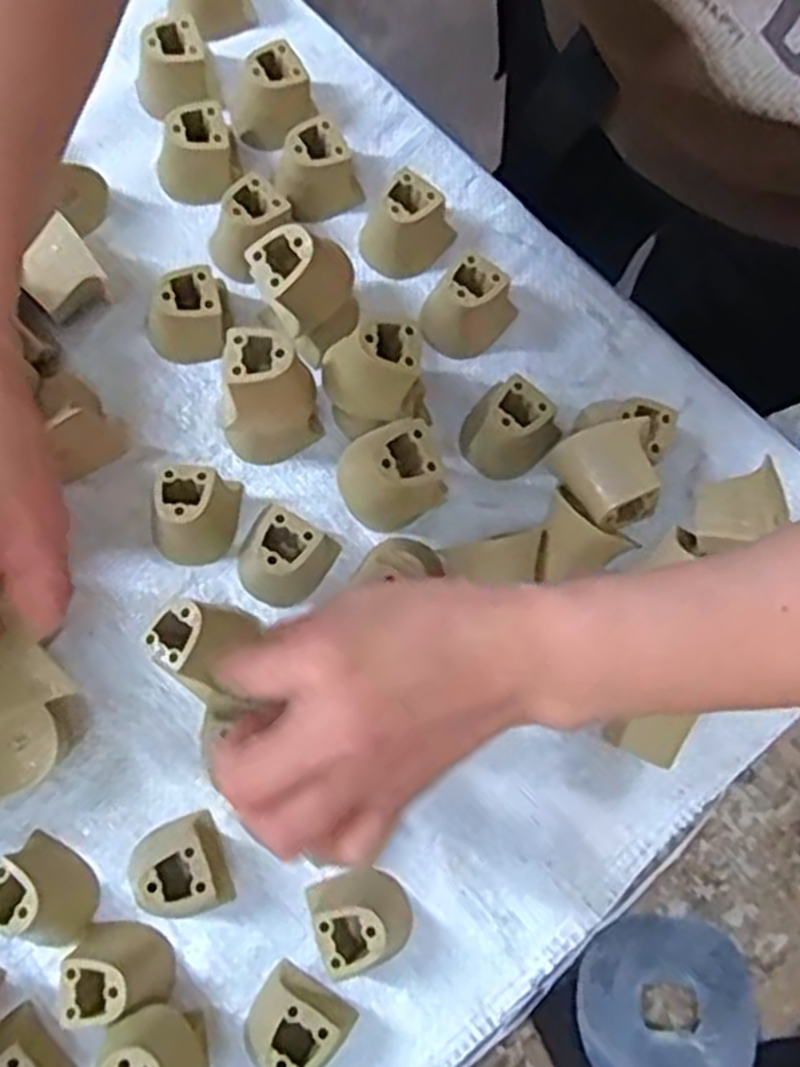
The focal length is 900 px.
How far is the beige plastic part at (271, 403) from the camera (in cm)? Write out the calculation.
Endpoints: (271, 329), (271, 464)
Actual size ≈ 6.6 cm
Size in pixels = 464 - 329 = 135 px
Distance from the camera = focal length · actual size / size in pixels = 900 · 6.6 / 135 = 44.0 cm
